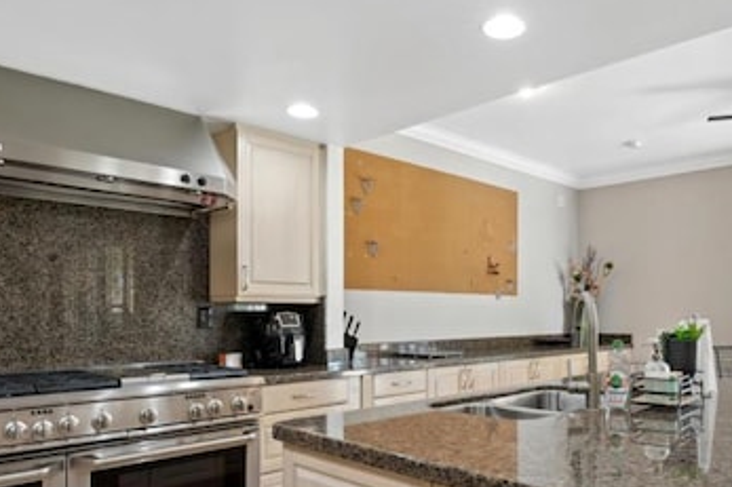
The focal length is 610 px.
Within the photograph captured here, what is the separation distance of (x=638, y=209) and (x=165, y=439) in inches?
184

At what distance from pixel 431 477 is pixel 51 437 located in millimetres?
1885

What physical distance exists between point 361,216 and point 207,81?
5.13 feet

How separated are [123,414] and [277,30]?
1.68 metres

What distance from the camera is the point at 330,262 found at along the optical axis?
3885 mm

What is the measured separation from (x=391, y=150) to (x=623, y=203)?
2624 millimetres

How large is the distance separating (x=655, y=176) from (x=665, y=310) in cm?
127

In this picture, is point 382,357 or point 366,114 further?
point 382,357

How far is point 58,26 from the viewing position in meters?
2.58

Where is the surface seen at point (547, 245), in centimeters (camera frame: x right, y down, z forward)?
(179, 2, 580)

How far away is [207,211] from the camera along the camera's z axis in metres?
3.66

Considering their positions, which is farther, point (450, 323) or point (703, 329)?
point (450, 323)

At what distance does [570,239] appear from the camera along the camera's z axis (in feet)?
19.9

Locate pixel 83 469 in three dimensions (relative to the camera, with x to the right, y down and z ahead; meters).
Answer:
(-1.12, 0.92, 2.56)

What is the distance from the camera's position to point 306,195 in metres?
3.85

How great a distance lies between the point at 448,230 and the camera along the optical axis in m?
4.88

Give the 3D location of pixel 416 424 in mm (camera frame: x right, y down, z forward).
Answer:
(142, 500, 1623)

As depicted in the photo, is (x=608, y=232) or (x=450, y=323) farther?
(x=608, y=232)

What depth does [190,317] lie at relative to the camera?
3631 mm

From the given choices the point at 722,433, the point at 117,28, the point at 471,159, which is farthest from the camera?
the point at 471,159

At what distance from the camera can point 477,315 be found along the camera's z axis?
508cm

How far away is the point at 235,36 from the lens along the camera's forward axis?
8.54 ft

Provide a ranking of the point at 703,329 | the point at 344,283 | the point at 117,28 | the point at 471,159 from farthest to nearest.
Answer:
the point at 471,159, the point at 344,283, the point at 117,28, the point at 703,329
